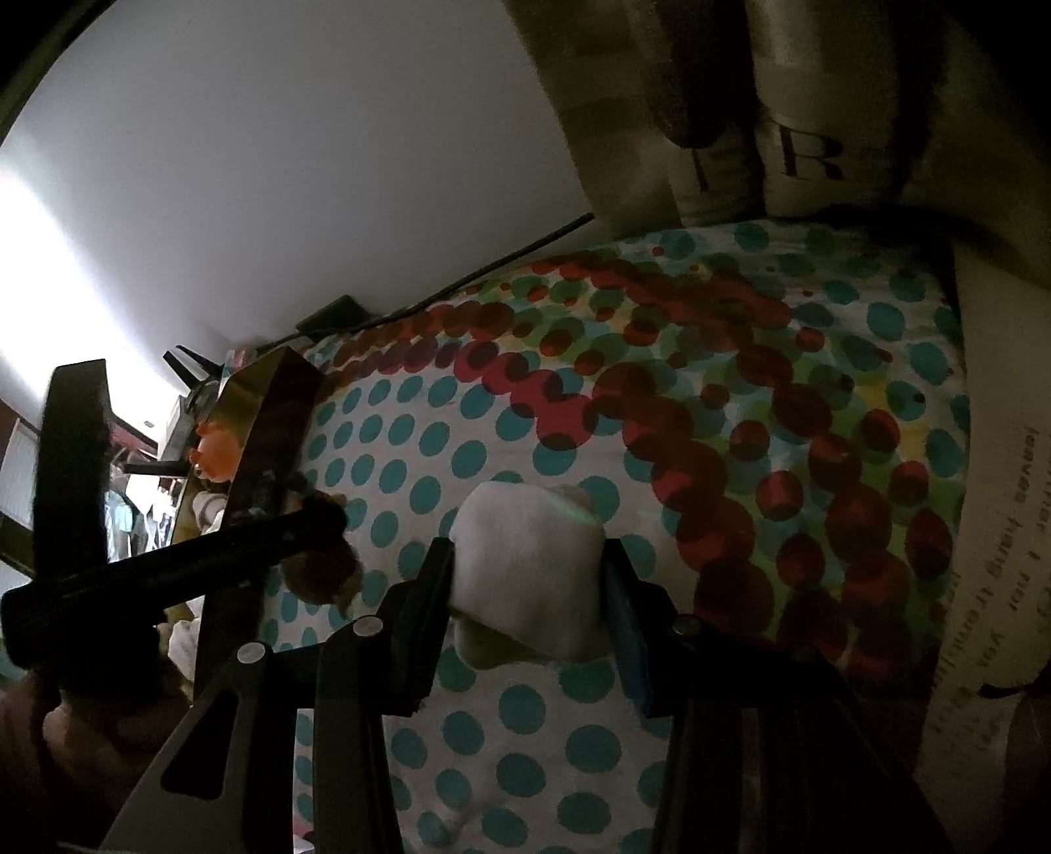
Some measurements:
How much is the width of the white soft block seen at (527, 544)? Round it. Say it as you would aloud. Four centimetres.
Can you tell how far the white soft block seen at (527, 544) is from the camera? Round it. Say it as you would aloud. Eleven centimetres.
